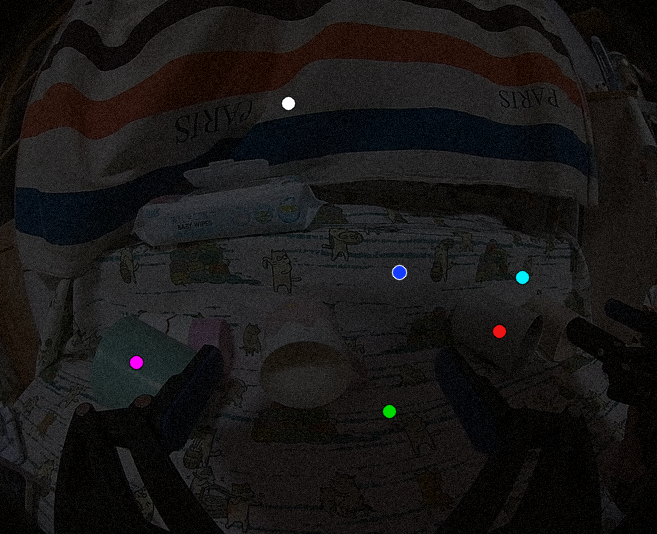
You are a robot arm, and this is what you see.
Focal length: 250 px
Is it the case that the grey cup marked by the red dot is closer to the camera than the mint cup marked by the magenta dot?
nope
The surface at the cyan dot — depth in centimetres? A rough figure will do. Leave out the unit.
33
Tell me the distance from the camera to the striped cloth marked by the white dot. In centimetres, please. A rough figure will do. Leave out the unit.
26
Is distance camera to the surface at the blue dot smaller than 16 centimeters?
nope
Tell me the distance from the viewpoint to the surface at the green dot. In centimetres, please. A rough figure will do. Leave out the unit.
21
